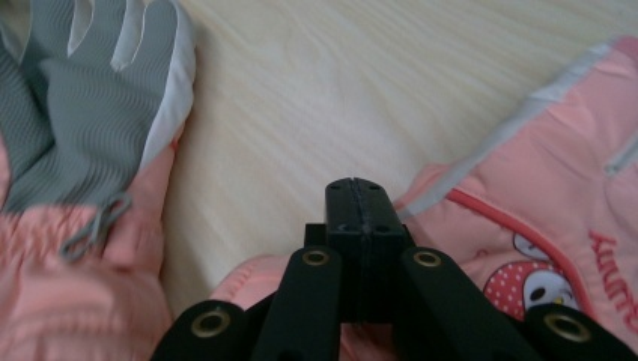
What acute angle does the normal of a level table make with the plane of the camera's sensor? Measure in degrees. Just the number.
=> 68
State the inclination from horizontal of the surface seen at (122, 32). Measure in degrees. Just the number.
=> 6
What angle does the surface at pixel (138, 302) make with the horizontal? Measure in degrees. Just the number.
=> 83
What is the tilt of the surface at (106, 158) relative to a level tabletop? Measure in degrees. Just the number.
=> 32
